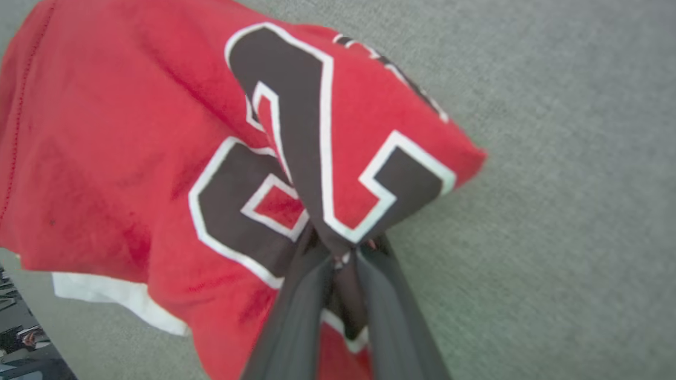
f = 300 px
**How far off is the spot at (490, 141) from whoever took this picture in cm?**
12.7

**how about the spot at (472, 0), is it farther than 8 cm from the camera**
Yes.

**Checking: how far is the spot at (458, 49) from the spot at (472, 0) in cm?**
2.9

